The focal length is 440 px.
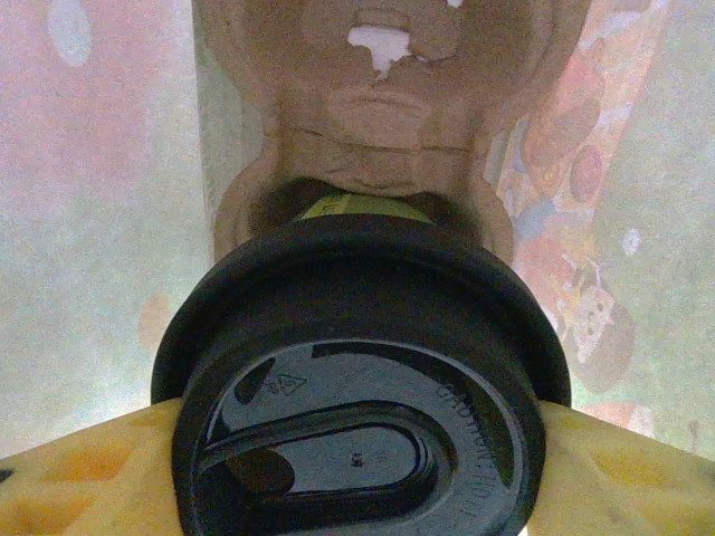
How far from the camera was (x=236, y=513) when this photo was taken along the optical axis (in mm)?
88

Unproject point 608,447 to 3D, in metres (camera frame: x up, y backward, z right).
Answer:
(-0.030, -0.072, 0.042)

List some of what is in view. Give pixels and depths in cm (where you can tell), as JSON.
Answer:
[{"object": "takeout coffee", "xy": [359, 335], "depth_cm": 6.8}, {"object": "pulp carrier", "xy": [385, 123]}]

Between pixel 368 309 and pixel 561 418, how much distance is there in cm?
4.4

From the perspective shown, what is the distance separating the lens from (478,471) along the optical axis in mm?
83

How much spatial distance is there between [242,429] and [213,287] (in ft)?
0.088

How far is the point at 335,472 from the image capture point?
3.56 inches

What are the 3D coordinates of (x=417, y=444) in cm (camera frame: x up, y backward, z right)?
(-3.5, -8.6, 1.2)

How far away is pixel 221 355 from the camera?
7.1 centimetres

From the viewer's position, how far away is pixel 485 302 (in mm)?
85

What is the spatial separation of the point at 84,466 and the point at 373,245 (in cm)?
6.1

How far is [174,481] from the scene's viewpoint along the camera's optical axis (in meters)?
0.079

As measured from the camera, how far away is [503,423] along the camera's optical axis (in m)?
0.078

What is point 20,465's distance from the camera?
0.215 ft

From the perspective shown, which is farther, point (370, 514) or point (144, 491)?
point (370, 514)

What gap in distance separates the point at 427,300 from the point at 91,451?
6.1 centimetres
